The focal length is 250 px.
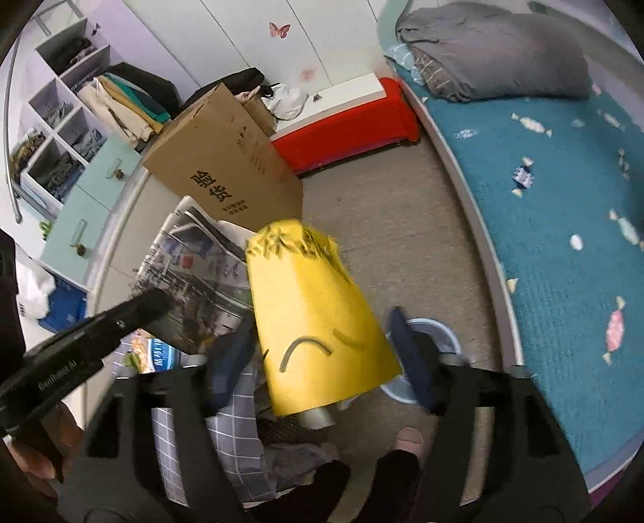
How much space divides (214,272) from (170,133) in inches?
39.99

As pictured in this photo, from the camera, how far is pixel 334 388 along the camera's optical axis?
8.5 cm

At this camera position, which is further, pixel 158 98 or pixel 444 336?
pixel 158 98

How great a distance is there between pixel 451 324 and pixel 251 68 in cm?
161.4

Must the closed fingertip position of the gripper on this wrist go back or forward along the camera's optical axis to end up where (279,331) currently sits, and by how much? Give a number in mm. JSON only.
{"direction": "back", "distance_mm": 32}

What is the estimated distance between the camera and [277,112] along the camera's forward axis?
124.0 centimetres

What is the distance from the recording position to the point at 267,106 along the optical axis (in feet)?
3.945

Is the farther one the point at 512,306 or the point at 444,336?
the point at 444,336

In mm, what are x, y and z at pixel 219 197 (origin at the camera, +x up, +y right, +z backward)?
(250, -524, -1149)

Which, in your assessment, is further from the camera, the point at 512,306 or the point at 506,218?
the point at 506,218

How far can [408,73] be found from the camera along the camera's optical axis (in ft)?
3.203

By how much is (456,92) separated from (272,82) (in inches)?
42.71

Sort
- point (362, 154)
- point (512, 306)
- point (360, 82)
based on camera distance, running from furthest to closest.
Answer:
point (362, 154) > point (360, 82) > point (512, 306)

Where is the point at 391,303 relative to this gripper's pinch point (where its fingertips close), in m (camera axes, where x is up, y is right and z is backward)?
(-0.188, 0.271, -0.835)

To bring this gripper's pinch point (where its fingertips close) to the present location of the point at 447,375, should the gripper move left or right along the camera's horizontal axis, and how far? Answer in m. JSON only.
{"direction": "right", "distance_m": 0.041}

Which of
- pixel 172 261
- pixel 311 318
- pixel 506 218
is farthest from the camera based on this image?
pixel 506 218

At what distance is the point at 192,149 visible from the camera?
0.872 m

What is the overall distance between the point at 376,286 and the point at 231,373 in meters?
0.995

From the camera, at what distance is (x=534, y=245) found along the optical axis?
431mm

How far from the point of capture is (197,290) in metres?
0.160

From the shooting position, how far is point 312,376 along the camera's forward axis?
0.087 m

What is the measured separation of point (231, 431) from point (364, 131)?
53.27 inches

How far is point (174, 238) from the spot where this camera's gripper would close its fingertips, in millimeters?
115

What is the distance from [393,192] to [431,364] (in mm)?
1232

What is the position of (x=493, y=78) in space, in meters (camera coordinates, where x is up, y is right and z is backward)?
(0.620, 0.620, -0.584)

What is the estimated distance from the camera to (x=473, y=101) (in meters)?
0.712

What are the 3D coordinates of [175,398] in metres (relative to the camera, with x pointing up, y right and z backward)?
(-0.046, -0.045, -0.055)
